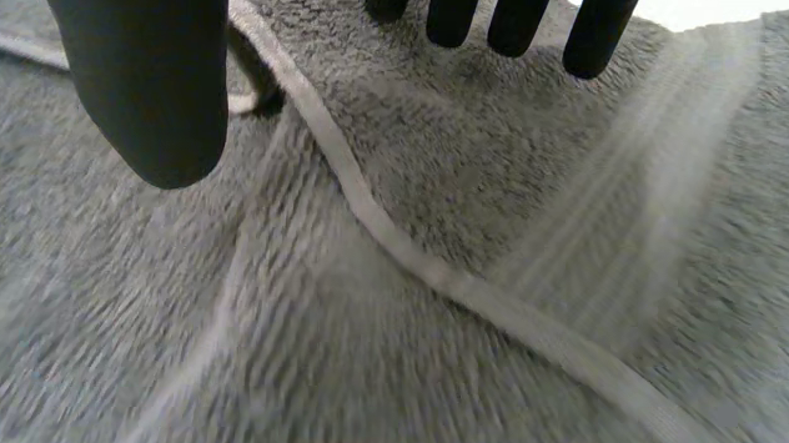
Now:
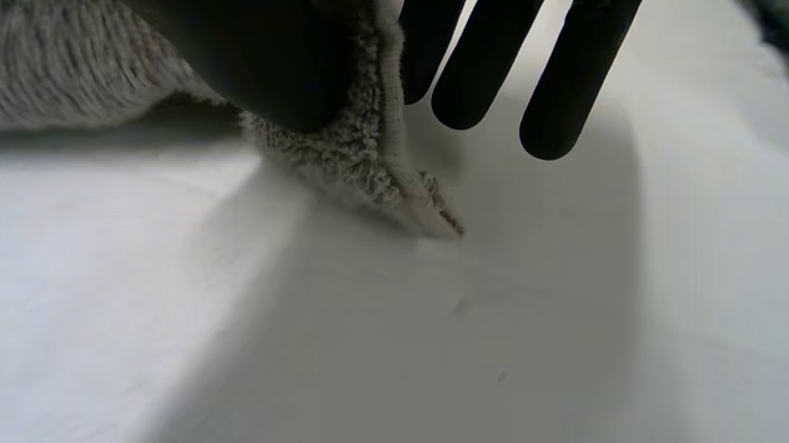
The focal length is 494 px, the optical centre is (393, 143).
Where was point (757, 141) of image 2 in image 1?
out of view
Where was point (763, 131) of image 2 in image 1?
out of view
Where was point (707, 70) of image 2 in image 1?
out of view
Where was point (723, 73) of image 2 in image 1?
out of view
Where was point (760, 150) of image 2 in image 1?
out of view
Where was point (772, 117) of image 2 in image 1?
out of view
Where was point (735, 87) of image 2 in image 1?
out of view
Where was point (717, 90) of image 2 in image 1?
out of view
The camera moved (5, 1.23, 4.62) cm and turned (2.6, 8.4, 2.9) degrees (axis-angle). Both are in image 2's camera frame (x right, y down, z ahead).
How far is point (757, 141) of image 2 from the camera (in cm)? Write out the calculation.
Match in image 1: out of view, so can't triangulate
Depth: about 16.2 cm
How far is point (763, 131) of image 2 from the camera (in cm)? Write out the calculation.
Match in image 1: out of view, so can't triangulate
Depth: about 16.6 cm
